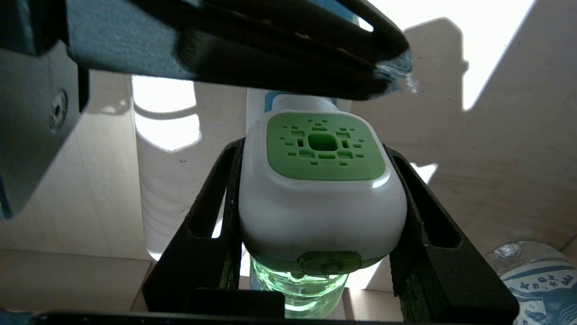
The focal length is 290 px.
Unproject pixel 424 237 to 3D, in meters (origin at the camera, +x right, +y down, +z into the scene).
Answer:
(0.036, 0.020, 0.078)

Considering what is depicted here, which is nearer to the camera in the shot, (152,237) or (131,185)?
(152,237)

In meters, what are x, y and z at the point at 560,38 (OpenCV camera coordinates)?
(0.145, -0.067, 0.154)

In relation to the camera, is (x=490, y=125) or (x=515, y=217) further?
(x=515, y=217)

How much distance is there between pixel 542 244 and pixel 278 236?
0.893ft

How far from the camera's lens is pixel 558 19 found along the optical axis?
0.149m

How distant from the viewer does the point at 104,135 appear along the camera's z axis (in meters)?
1.038

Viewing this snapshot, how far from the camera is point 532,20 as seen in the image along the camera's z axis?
14.8 centimetres

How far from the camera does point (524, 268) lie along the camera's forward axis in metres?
0.222

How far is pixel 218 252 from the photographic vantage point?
7.3cm

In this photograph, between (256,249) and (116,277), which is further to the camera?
(116,277)

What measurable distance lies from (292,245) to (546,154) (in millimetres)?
212

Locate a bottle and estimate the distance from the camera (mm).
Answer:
[537, 280], 213 mm

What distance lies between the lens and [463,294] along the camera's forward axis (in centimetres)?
6.4

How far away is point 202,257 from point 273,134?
4.4cm

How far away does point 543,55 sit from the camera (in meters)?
0.159

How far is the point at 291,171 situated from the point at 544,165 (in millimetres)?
214

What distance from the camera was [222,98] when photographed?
170 mm
